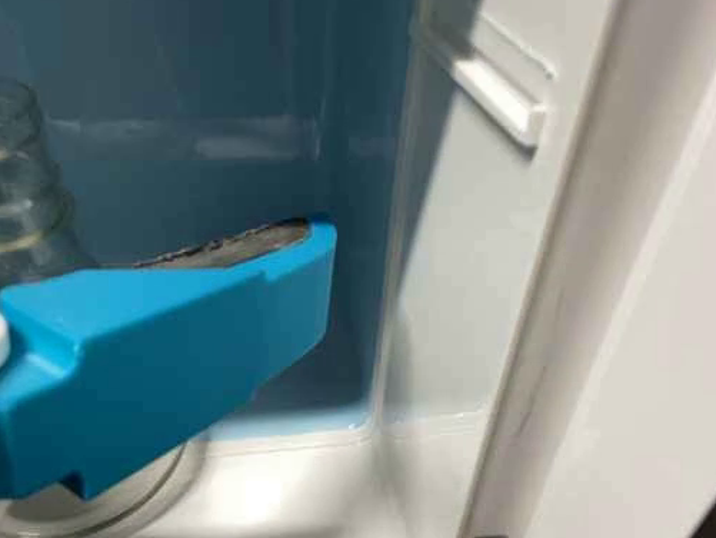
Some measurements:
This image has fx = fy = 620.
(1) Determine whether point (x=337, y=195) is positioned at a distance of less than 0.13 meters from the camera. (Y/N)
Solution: N
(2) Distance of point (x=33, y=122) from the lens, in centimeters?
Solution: About 15.2 centimeters.
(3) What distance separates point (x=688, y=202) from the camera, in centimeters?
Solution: It's 9.5 centimeters away.
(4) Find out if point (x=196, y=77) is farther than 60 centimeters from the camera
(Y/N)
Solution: N
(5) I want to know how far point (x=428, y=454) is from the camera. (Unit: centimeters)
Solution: Approximately 18.3 centimeters.
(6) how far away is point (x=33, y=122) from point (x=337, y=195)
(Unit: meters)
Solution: Best guess: 0.165 meters.
